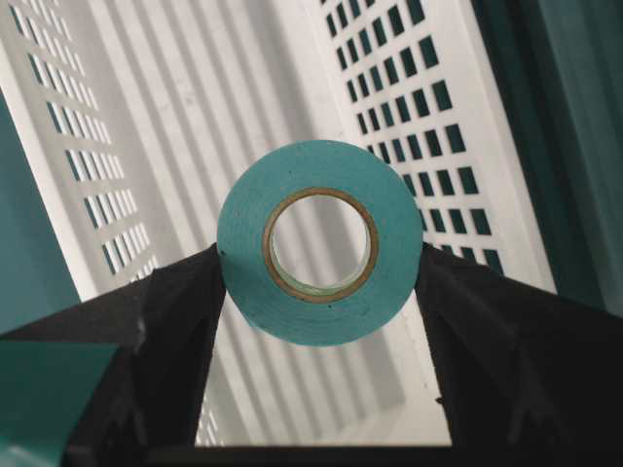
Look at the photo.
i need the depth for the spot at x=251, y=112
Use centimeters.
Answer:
31.0 cm.
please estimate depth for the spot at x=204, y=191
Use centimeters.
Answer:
30.8 cm.
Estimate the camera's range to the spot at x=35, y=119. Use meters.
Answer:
0.178 m.
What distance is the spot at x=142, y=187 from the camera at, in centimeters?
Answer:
30.1 cm.
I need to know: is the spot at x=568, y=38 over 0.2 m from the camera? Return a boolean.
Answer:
True
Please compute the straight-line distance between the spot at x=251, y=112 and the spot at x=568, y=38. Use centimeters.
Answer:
16.6 cm.
